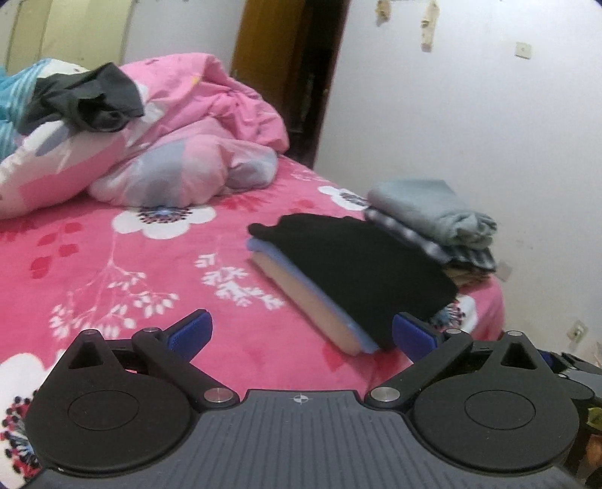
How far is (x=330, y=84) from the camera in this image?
191.0cm

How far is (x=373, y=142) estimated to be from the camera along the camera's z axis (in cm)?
165.6

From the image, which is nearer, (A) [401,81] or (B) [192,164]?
(B) [192,164]

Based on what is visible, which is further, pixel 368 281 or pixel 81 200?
pixel 81 200

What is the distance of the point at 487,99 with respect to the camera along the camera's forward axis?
38.94 inches

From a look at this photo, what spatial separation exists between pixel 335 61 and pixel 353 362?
216.5 centimetres

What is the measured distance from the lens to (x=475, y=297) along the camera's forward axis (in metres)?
0.499

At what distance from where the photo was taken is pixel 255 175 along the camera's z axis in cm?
75.9

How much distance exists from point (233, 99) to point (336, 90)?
121.7cm

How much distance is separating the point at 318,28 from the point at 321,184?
2141 mm

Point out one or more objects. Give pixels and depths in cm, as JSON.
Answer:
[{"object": "black folded garment", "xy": [354, 263], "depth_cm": 38.0}]

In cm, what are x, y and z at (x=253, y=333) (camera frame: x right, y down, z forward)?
(-6.1, 10.3, 33.5)

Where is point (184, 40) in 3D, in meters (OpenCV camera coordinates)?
(-0.998, -1.764, 1.759)

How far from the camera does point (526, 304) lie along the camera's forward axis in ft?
3.229

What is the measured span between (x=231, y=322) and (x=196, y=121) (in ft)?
2.247

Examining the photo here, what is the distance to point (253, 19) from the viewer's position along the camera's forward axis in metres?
1.692

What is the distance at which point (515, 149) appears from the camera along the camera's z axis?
941mm

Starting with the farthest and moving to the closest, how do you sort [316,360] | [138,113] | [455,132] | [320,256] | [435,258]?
[455,132] > [138,113] > [435,258] > [320,256] > [316,360]
